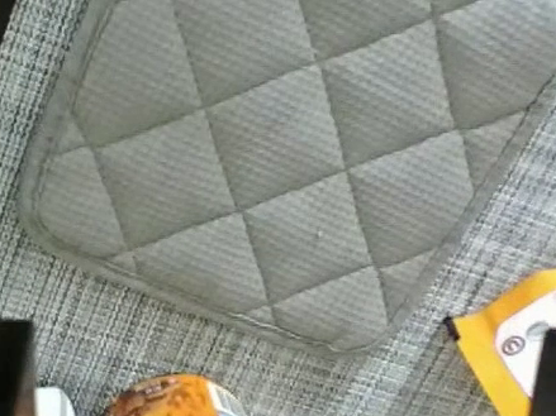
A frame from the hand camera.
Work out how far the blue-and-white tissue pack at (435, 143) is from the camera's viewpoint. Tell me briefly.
I can't see the blue-and-white tissue pack here.

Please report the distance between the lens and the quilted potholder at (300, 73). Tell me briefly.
That's 41.5cm.

